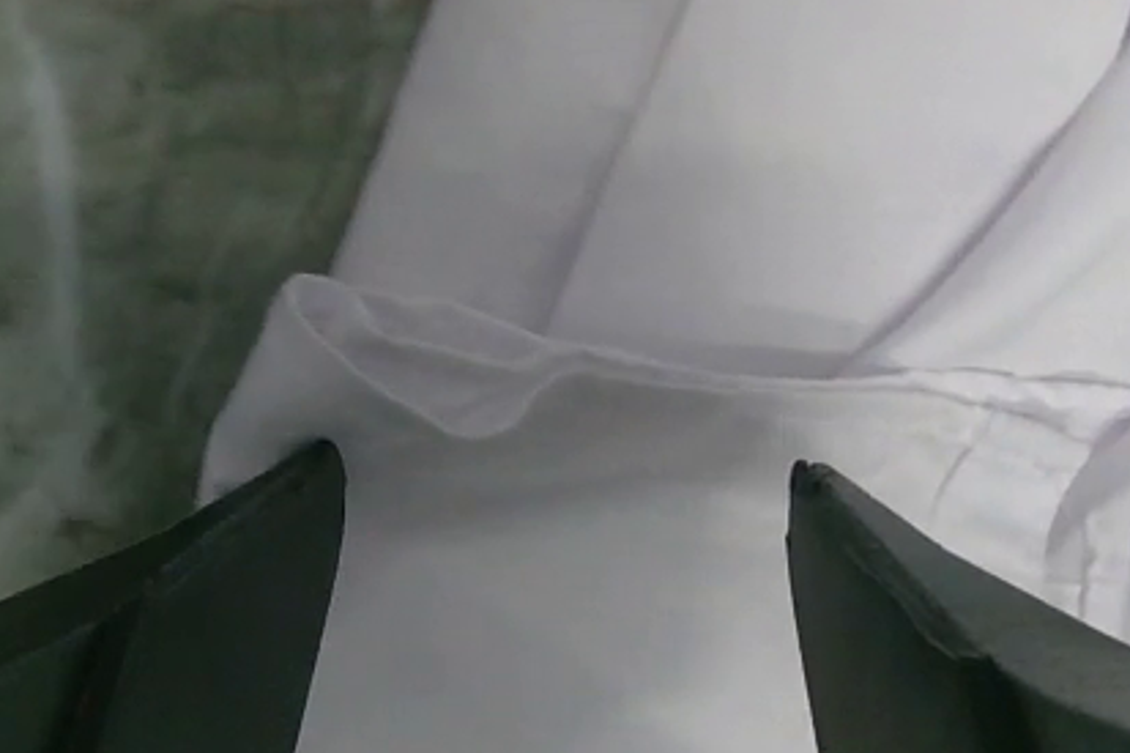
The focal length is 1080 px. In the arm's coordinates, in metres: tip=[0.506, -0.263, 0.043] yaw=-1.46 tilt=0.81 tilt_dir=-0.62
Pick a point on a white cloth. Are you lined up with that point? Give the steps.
White cloth: at (915, 64)
Going straight down, the gripper lands at: (505, 442)
Offset right in the image ≈ 0.075 m
Offset up in the image ≈ 0.054 m
Image right, in the arm's axes = (cos(yaw), sin(yaw)) = (cos(-1.46), sin(-1.46)) = (0.111, -0.994)
Image up, in the arm's axes = (-sin(yaw), cos(yaw)) = (0.994, 0.111)
Move = offset right · image right + offset up · image up = 0.075 · (0.111, -0.994) + 0.054 · (0.994, 0.111) = (0.062, -0.069) m
Goal = tip + move = (0.506, -0.263) + (0.062, -0.069) = (0.568, -0.332) m
Distance to move = √(0.062² + (-0.069)²) = 0.093 m
Lined up (within 0.02 m)? 0.093 ≥ 0.02, so no
